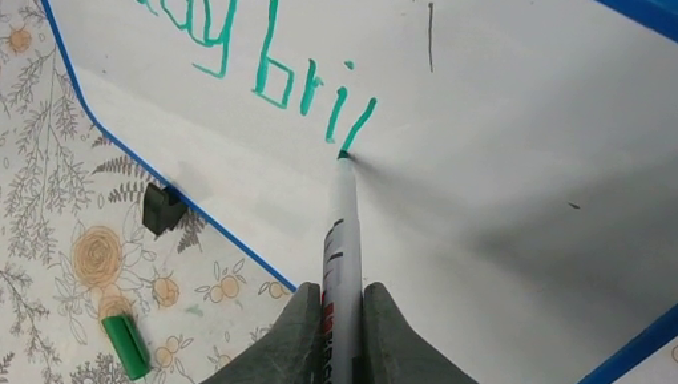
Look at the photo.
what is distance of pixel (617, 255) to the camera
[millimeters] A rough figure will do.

about 139 mm

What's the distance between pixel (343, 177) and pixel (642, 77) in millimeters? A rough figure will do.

about 88 mm

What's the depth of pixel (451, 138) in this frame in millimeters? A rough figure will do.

about 155 mm

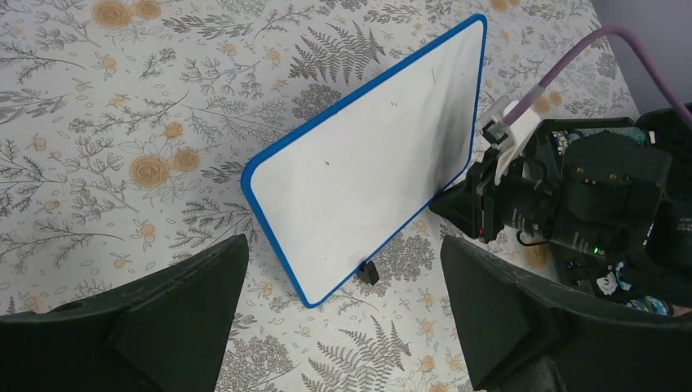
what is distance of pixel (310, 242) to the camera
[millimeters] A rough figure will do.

about 326 mm

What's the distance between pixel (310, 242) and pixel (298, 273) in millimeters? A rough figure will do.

about 35 mm

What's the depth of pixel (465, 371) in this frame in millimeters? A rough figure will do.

about 448 mm

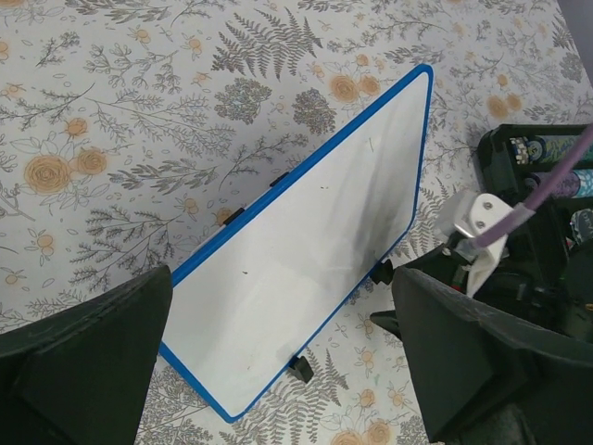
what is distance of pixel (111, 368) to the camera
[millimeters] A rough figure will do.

about 99 mm

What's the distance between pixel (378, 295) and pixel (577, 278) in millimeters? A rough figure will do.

about 237 mm

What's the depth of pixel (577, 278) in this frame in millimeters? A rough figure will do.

about 252 mm

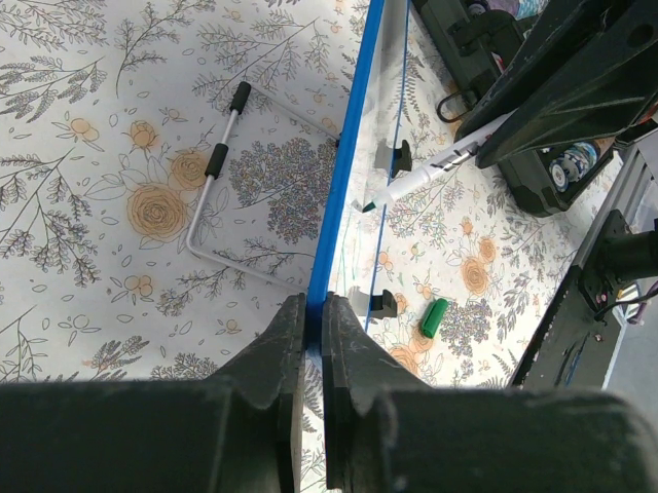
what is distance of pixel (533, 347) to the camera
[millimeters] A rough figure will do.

about 505 mm

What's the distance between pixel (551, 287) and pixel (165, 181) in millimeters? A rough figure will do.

about 473 mm

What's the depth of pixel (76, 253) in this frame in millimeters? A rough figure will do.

about 265 mm

